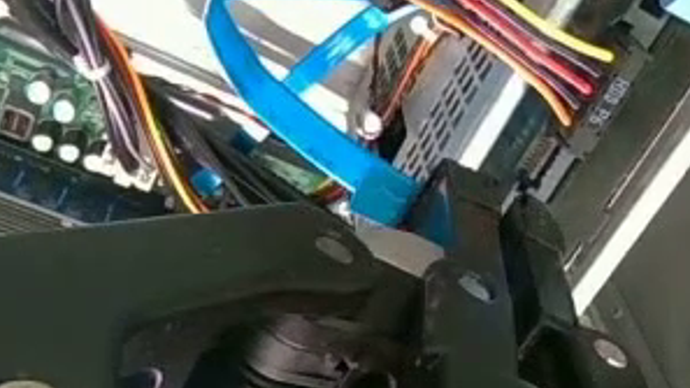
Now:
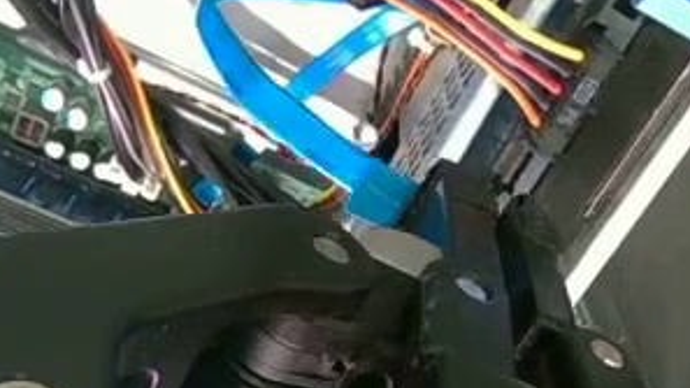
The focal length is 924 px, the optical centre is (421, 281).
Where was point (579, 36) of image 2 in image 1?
[605, 34]
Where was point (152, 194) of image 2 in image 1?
[146, 184]
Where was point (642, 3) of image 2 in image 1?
[671, 4]
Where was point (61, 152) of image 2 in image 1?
[49, 145]
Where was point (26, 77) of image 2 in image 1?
[8, 69]
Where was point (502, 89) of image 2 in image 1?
[531, 88]
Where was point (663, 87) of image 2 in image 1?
[685, 82]
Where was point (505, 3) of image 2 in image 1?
out of view
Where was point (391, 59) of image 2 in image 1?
[385, 42]
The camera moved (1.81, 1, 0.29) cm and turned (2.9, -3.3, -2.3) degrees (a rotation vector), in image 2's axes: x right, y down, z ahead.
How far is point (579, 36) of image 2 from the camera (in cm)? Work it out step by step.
In image 1: (605, 34)
Lens distortion: small
Without the rotation = (605, 34) rotated by (-2.9, 3.3, 2.3) degrees = (667, 89)
Disparity in x = 667 - 579 = 88 px
Pixels from centre = 667 - 421 = 246 px
Depth = (focal length × move right - pixels from centre × move ahead) / disparity = (924 × 1.81 - 246 × 0.29) / 88 = (1672.44 - 71.34) / 88 = 1601.1 / 88 = 18.2 cm
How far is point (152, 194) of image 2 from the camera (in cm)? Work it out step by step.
In image 1: (146, 184)
Lens distortion: small
Without the rotation = (146, 184) rotated by (-2.9, 3.3, 2.3) degrees = (207, 223)
Disparity in x = 207 - 152 = 55 px
Pixels from centre = 207 - 421 = -214 px
Depth = (focal length × move right - pixels from centre × move ahead) / disparity = (924 × 1.81 - (-214) × 0.29) / 55 = (1672.44 - (-62.06)) / 55 = 1734.5 / 55 = 31.5 cm
